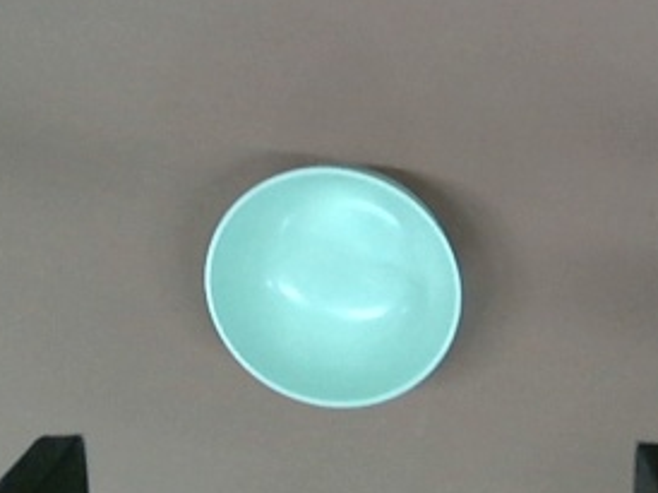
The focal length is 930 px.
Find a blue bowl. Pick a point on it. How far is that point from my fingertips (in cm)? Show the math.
Where the fingertips would meet: pixel (370, 462), depth ≈ 16.4 cm
Blue bowl: pixel (332, 270), depth ≈ 53.7 cm
Ahead = object depth - fingertip depth = 53.7 - 16.4 = 37.3 cm
Right of the fingertips ≈ -4.6 cm
Down from the fingertips ≈ 2.5 cm
Distance = √(ahead² + right² + down²) = √(37.3² + (-4.6)² + 2.5²) = 37.7 cm
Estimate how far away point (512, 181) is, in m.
0.52
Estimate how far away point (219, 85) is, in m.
0.52
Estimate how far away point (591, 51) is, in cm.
49.3
